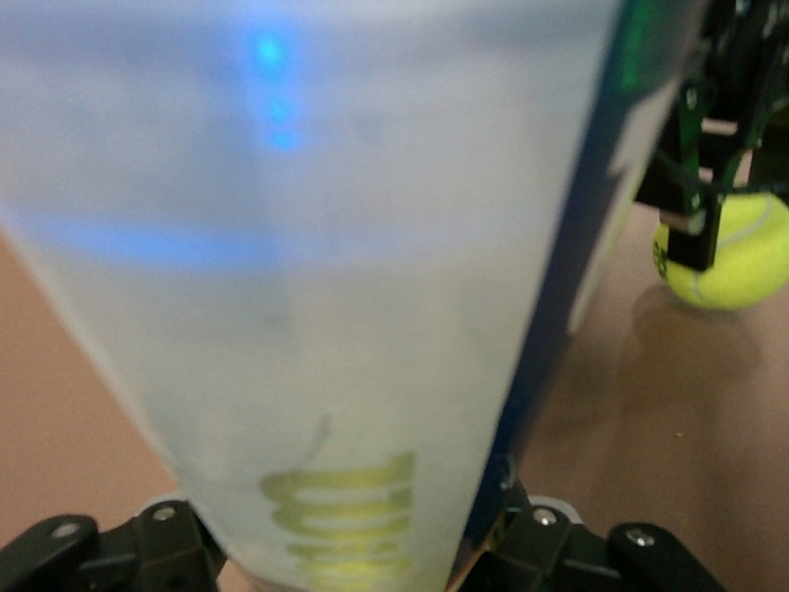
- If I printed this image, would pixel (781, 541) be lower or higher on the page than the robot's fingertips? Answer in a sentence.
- In the image, pixel (781, 541) appears lower than the robot's fingertips.
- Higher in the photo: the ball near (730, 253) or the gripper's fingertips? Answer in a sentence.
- In the photo, the ball near (730, 253) appears higher than the gripper's fingertips.
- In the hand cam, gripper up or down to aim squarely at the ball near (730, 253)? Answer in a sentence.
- The answer is up.
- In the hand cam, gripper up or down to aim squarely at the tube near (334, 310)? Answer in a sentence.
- The answer is up.
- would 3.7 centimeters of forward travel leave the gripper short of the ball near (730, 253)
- yes
